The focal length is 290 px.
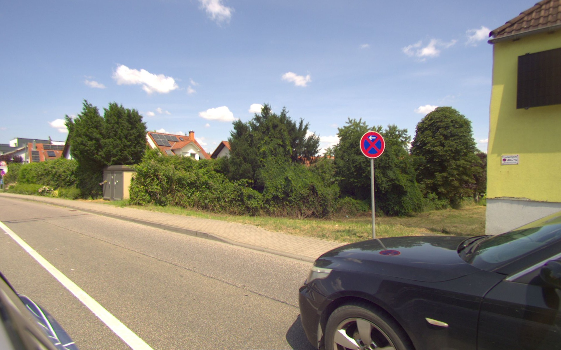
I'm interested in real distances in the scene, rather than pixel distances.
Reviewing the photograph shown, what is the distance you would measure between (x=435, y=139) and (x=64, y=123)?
118ft

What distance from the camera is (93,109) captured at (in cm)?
1837

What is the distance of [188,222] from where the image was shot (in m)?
9.50

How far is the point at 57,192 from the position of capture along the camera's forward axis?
23213 millimetres

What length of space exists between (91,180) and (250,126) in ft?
38.4

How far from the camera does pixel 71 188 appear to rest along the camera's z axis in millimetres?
22792

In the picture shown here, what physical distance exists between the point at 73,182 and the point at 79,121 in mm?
5425

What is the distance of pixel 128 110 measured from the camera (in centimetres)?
1881

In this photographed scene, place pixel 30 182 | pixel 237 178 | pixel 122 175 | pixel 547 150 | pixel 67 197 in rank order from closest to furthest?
1. pixel 547 150
2. pixel 122 175
3. pixel 237 178
4. pixel 67 197
5. pixel 30 182

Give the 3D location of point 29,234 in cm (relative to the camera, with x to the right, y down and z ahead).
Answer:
(-691, 166, 815)

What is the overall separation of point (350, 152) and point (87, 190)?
21006 millimetres

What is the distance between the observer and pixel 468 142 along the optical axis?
1318 inches

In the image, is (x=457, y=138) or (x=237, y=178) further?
(x=457, y=138)

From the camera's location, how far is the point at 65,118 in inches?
754

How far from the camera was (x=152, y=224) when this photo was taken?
9393 millimetres

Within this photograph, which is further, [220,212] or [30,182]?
[30,182]

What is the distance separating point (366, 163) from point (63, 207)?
2127 cm

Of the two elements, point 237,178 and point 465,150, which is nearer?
point 237,178

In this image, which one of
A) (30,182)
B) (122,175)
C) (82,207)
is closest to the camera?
(82,207)

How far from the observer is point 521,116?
6.25 meters

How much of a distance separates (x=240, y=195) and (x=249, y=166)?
2103 millimetres

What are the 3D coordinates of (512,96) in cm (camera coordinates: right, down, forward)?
(514, -163, 635)

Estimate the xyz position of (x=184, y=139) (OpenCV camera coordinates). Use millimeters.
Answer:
(-14851, -5450, 47028)
